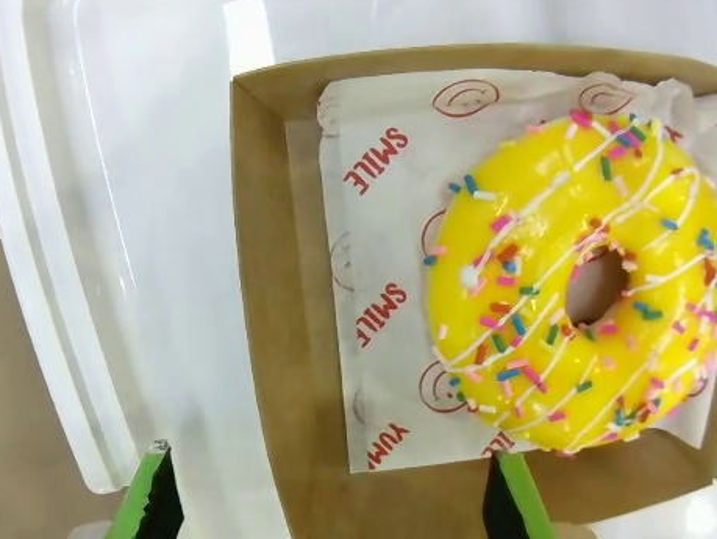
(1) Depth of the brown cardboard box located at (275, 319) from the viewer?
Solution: approximately 14.4 cm
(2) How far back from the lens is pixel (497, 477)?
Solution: approximately 13.0 cm
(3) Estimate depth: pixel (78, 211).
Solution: approximately 14.3 cm
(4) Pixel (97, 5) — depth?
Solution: approximately 13.3 cm
